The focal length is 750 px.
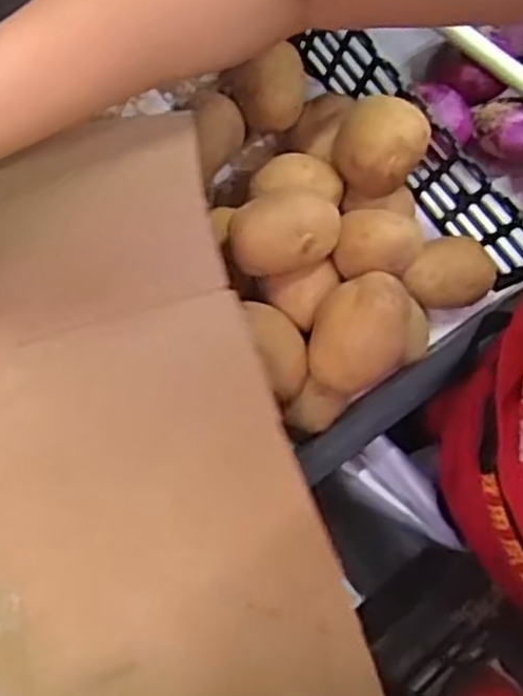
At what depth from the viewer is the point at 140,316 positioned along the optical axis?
0.526m

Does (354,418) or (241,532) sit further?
(354,418)

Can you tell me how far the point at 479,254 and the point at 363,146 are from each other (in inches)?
6.05

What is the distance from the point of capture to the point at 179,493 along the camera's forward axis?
50.6 centimetres

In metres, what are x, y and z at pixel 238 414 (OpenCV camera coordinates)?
(-0.019, 0.043, 0.544)

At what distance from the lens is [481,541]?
2.023 ft

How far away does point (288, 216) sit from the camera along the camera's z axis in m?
0.598

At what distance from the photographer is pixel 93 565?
46.3 cm

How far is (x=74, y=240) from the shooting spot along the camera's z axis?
0.502 m

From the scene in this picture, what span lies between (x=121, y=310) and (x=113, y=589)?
17.2 centimetres

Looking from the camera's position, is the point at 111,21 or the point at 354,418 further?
the point at 354,418

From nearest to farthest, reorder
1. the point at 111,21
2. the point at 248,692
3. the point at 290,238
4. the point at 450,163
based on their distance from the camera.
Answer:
the point at 111,21 → the point at 248,692 → the point at 290,238 → the point at 450,163

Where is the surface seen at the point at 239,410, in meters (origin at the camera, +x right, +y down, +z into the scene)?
(-0.018, 0.040, 0.545)

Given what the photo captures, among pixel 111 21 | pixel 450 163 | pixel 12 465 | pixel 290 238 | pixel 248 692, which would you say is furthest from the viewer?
pixel 450 163

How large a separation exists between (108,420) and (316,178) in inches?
11.37

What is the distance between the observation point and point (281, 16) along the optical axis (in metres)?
0.323

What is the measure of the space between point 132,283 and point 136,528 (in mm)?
159

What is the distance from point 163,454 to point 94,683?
0.132 metres

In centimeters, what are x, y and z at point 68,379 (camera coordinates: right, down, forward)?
(-12.6, 1.9, 48.7)

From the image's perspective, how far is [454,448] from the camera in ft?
2.136

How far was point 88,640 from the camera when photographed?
17.82 inches

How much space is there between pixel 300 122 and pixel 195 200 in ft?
0.673

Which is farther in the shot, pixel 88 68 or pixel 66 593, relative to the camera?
pixel 66 593
